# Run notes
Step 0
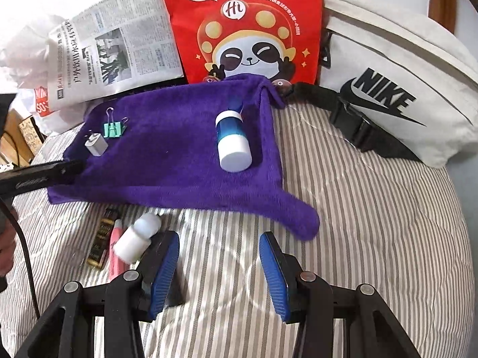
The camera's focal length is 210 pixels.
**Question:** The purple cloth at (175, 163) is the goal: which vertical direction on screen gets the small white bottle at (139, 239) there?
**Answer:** up

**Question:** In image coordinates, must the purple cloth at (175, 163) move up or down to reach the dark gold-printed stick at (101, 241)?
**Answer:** down

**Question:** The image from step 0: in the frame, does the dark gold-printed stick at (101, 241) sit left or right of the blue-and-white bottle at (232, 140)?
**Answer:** left

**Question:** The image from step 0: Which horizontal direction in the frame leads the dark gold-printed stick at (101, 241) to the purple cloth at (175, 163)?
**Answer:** right

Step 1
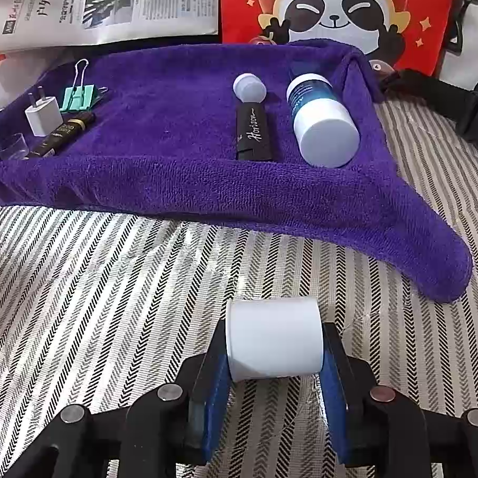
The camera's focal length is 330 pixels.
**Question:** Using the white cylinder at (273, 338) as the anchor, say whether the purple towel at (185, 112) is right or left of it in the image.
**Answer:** left

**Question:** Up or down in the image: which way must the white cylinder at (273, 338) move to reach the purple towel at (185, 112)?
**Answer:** up

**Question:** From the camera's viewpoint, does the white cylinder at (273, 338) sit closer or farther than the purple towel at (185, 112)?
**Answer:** closer

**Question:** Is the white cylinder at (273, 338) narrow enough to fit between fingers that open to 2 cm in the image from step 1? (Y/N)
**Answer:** N

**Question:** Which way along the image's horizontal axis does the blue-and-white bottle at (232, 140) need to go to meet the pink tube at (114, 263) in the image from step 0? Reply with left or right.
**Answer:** left

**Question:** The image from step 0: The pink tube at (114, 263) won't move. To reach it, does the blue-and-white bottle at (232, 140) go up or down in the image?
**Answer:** down

